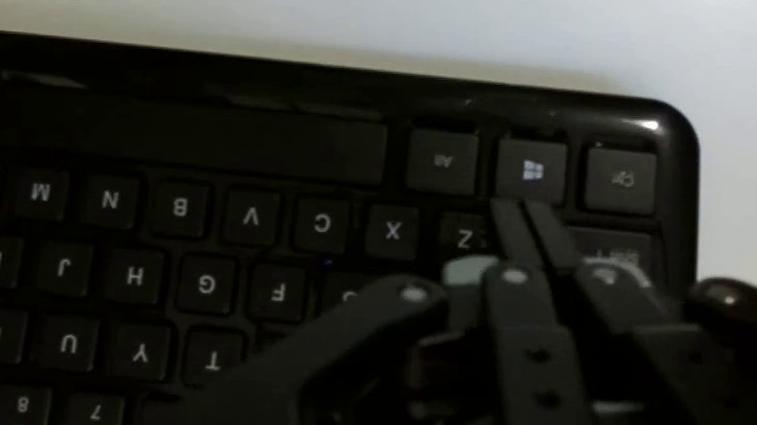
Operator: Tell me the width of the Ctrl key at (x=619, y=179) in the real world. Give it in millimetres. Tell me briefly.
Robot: Close to 19 millimetres.
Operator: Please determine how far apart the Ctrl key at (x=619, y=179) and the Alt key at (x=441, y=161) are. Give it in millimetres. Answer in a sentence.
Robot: It comes to 47 millimetres.
